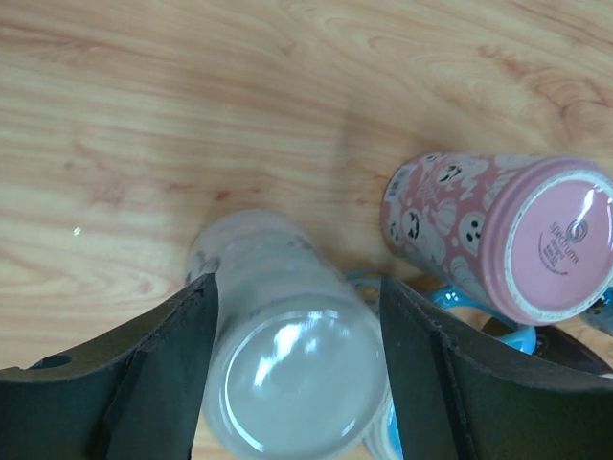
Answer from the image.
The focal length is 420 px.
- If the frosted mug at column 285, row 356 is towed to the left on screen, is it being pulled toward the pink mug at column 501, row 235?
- no
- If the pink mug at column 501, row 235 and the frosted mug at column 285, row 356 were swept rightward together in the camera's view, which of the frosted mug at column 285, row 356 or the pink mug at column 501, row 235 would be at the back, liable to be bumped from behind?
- the frosted mug
